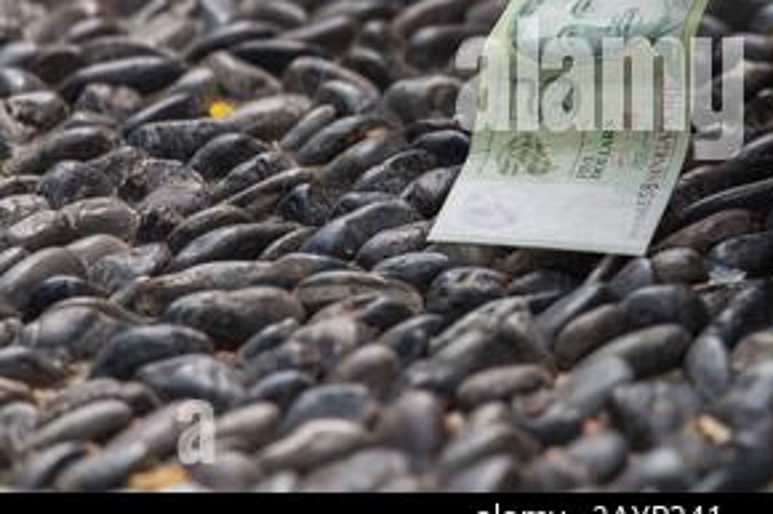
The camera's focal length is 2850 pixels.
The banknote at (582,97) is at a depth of 94.9 centimeters.
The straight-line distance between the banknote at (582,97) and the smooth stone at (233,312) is 14.4 centimeters.
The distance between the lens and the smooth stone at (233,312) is 88.1 centimeters.
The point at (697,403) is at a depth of 82.7 centimeters.
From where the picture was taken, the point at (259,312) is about 88.2 centimeters away.
